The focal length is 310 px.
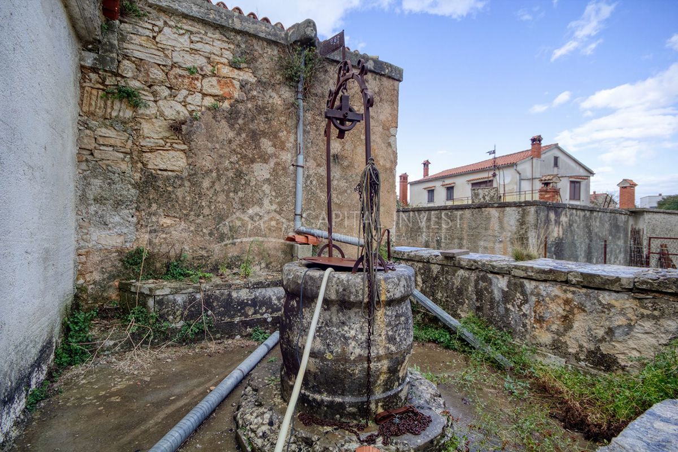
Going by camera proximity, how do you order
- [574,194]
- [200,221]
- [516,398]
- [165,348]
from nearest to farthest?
[516,398] < [165,348] < [200,221] < [574,194]

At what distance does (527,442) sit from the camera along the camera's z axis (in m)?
2.20

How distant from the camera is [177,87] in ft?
14.3

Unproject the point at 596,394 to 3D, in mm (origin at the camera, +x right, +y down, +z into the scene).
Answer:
(2100, 1376, 2559)

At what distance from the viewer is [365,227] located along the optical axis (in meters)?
2.04

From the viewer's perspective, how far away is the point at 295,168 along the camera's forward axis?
5.17m

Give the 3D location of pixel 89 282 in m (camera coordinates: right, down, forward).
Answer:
(-3.09, 0.70, 3.88)

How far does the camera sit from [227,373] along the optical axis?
3.21m

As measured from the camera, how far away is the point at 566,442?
2203 millimetres

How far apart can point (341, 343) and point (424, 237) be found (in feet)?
37.3

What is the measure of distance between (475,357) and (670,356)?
5.07 ft

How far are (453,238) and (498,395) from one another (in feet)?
29.9

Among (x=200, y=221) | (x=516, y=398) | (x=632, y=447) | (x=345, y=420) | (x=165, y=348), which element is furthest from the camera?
(x=200, y=221)

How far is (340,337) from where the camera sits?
199 cm

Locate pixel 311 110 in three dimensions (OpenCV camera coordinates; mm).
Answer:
(-465, -1959, 5316)

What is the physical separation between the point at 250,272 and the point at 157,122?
7.87 ft

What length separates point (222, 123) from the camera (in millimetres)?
4629

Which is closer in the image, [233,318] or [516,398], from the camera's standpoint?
[516,398]

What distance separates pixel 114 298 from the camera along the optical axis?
3979 mm

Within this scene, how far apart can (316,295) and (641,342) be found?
2834 millimetres

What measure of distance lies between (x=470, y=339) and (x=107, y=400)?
3661 mm

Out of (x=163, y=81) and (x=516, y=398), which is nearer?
(x=516, y=398)

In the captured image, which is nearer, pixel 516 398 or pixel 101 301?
pixel 516 398
